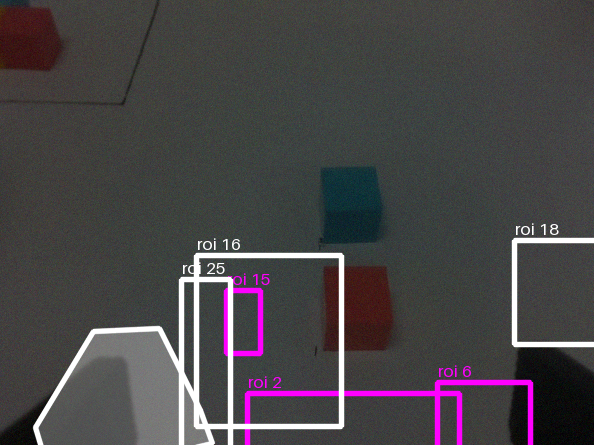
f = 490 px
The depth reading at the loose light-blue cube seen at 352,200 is 328 mm.
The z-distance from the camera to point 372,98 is 459 mm.
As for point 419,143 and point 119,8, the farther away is point 119,8.
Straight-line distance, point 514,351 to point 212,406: 179 mm.
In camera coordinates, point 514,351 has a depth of 300 mm.
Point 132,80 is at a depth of 468 mm.
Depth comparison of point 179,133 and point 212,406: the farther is point 179,133.
